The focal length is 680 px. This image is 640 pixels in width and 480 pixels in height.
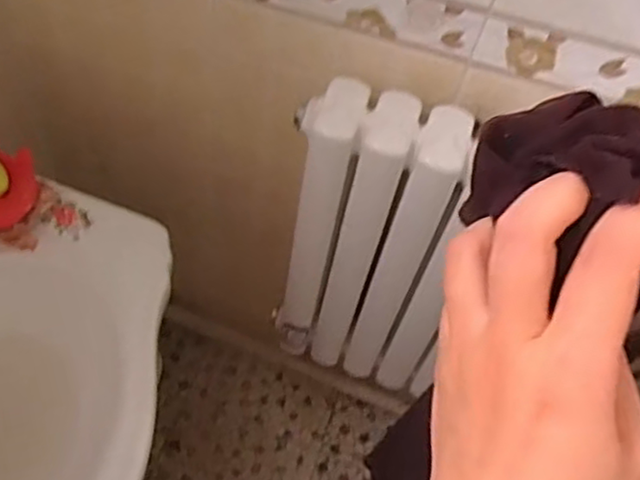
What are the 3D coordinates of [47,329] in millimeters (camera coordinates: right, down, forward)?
(-315, 103, 752)

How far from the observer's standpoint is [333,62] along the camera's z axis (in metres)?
0.785

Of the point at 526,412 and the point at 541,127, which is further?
the point at 541,127

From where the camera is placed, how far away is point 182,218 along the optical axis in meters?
1.176

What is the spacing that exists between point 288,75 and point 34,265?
1.247 ft

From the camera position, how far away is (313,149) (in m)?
0.753

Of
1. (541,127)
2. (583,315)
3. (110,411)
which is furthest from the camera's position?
(110,411)

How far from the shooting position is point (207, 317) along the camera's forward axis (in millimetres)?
1366

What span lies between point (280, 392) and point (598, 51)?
96.9 centimetres

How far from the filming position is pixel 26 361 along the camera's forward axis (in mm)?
746

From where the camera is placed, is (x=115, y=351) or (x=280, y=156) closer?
(x=115, y=351)

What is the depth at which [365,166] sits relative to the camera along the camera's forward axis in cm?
77.0

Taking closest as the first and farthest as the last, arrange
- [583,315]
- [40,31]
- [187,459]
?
[583,315], [40,31], [187,459]

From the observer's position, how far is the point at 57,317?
75.4 centimetres

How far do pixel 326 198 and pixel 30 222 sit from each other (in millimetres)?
344

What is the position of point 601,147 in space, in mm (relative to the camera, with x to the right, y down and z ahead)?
(87, -29, 220)

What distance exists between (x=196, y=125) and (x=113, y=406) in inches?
17.90

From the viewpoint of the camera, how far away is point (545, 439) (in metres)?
0.207

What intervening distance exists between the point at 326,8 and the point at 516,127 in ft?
1.769

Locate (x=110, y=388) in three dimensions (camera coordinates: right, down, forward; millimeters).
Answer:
(-222, 157, 697)

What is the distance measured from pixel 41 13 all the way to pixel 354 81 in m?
0.449

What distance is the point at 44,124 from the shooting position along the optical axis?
968 millimetres

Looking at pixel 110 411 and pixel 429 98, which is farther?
pixel 429 98
